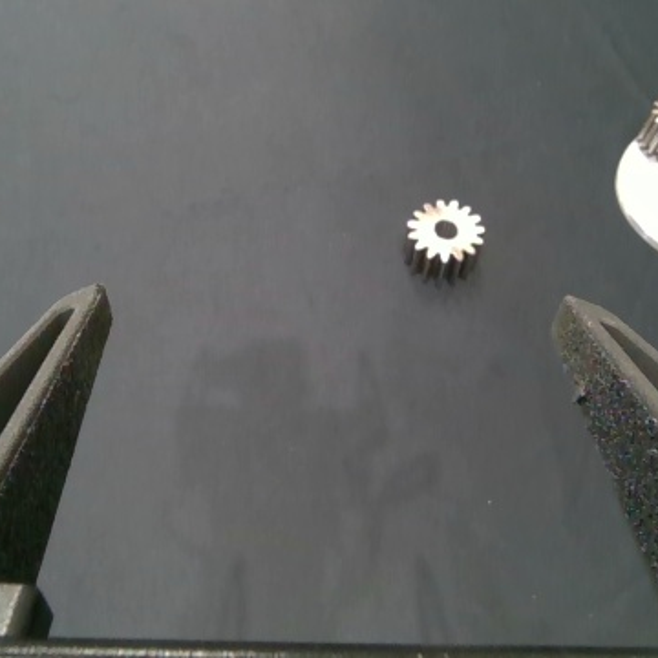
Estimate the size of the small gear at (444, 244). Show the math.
Real size ≈ 5.2 cm
Edge pixels: (442, 278), (448, 203)
Apparent size = √((448 - 442)² + (278 - 203)²) = 75 px
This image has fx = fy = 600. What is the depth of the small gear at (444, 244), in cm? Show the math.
Depth = focal length · real size / apparent size = 600 · 5.2 / 75 = 41.6 cm
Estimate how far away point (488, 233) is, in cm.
43.1
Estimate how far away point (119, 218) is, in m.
0.457
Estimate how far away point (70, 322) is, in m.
0.108
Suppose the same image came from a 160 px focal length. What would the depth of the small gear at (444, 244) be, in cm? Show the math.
Depth = focal length · real size / apparent size = 160 · 5.2 / 75 = 11.1 cm
